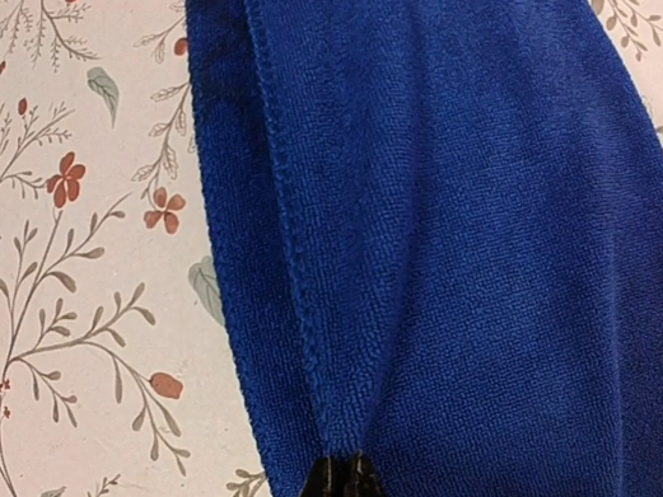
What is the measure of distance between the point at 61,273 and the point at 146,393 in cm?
5.2

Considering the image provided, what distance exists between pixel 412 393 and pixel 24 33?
0.224m

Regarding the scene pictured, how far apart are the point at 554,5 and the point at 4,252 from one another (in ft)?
0.740

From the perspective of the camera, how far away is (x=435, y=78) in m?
0.125

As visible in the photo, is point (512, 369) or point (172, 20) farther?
point (172, 20)

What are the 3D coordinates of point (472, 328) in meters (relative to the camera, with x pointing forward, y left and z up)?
(0.111, -0.038, -0.022)

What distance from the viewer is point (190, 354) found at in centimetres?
12.1

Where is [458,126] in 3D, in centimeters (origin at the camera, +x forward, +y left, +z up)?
(12.2, -3.8, 3.6)

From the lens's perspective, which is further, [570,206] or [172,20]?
[172,20]

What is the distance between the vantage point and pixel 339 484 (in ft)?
0.273

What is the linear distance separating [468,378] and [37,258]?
14.9 cm

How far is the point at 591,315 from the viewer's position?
10.7 centimetres

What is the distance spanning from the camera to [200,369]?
0.395 feet

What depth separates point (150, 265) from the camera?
0.417 ft

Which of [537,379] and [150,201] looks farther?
[150,201]

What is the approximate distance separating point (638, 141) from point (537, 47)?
0.046 m

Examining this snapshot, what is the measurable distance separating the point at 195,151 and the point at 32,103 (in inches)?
3.47

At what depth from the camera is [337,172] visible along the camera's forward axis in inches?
4.79

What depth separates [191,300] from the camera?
0.124 m

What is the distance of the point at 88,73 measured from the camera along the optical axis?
5.65 inches

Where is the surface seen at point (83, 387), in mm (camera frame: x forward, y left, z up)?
(123, 83, -46)
